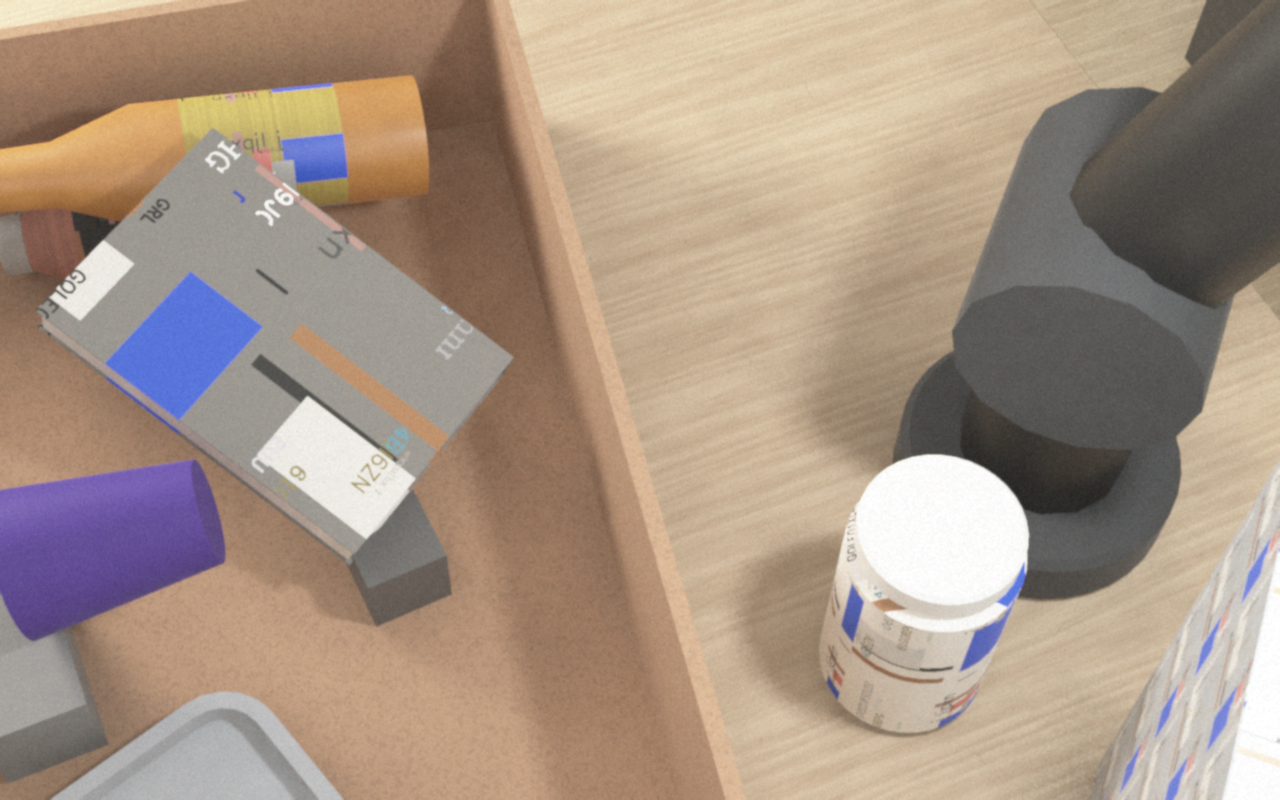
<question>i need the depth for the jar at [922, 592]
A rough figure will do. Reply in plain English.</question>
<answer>The scene depth at the jar at [922, 592] is 73 cm.</answer>
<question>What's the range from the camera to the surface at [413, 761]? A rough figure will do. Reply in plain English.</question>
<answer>Seen from the camera, the surface at [413, 761] lies at a depth of 82 cm.</answer>
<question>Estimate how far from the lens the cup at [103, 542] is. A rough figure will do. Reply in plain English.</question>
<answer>The camera is separated from the cup at [103, 542] by 76 cm.</answer>
